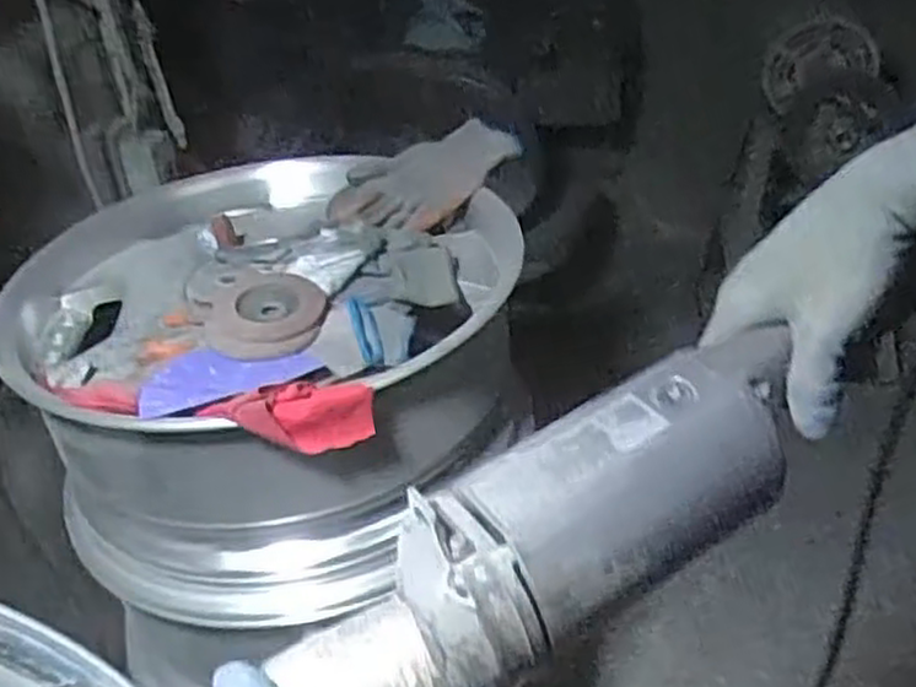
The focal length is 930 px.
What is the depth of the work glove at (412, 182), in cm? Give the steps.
Edges: (330, 222), (519, 140)
True size ≈ 22.8 cm
Size in the image = sqrt((519 - 330)^2 + (222 - 140)^2) = 206 px
Distance = focal length * true size / size in the image = 930 * 22.8 / 206 = 102.9 cm
